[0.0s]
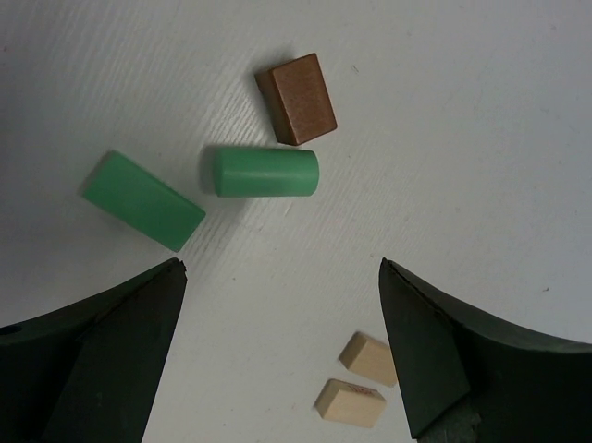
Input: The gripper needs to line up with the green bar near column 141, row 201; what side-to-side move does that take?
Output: Left: 80 mm.
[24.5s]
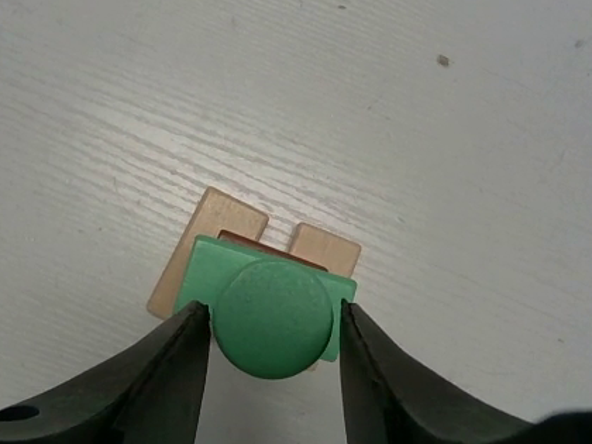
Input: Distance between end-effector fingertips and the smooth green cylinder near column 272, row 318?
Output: 14 mm.
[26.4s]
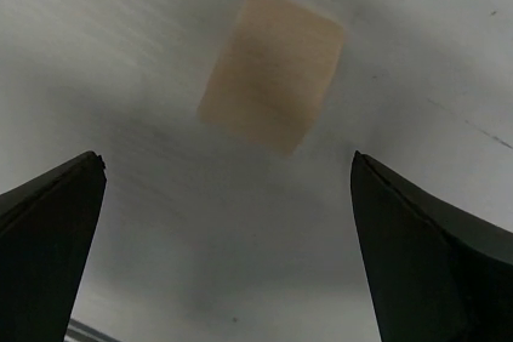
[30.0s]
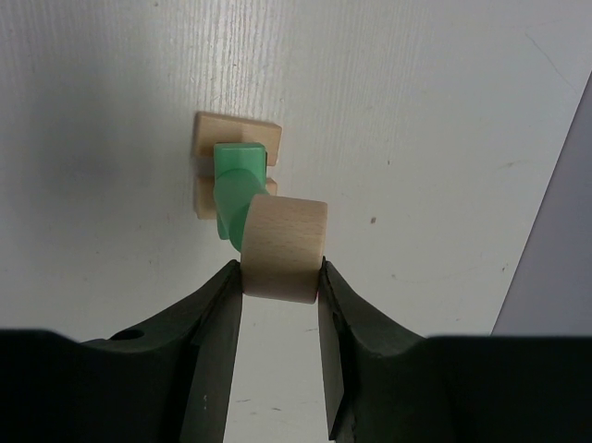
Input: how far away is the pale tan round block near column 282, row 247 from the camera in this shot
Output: 135 mm.
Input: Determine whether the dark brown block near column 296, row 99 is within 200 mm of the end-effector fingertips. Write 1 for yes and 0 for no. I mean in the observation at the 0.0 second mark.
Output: 1
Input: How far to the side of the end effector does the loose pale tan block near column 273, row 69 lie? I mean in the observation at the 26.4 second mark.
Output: Right: 13 mm.
